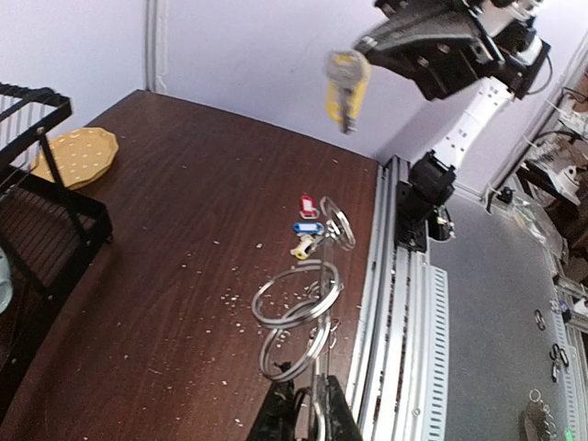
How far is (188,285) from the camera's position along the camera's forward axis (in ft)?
1.36

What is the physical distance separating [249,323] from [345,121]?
31.1cm

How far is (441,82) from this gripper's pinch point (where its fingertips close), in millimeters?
220

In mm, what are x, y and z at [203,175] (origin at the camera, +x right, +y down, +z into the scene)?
(-190, -103, 563)

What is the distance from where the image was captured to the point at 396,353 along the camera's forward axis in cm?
42.0

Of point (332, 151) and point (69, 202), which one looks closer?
point (69, 202)

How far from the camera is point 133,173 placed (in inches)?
20.67

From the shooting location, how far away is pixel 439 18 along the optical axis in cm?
14.7

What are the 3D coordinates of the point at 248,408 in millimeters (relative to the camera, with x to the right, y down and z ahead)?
(-66, 215, 328)

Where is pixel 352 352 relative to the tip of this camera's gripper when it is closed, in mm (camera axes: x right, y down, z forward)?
(68, 119, 315)

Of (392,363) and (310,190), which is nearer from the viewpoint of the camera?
(392,363)

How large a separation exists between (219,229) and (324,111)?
430 millimetres

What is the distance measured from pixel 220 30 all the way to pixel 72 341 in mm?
725

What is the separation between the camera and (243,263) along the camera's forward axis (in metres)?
0.46

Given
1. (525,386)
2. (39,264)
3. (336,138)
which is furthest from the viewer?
(336,138)

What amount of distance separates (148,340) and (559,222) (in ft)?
10.07

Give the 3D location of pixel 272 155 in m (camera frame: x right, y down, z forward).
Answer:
(-0.066, -0.160, 0.650)

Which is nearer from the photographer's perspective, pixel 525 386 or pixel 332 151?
pixel 525 386

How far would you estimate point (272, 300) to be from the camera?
17.06 inches

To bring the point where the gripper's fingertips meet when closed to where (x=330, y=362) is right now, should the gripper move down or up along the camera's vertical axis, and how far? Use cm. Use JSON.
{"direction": "down", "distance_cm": 12.6}

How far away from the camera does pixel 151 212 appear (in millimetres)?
478

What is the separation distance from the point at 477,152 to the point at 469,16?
2.084 ft

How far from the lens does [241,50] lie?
670mm

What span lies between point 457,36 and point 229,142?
566 mm

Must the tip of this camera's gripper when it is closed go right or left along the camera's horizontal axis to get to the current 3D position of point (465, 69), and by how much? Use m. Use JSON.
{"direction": "right", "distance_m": 0.117}

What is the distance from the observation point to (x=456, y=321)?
47.9 centimetres

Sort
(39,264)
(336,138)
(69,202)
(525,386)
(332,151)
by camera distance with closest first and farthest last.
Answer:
(69,202), (39,264), (525,386), (332,151), (336,138)
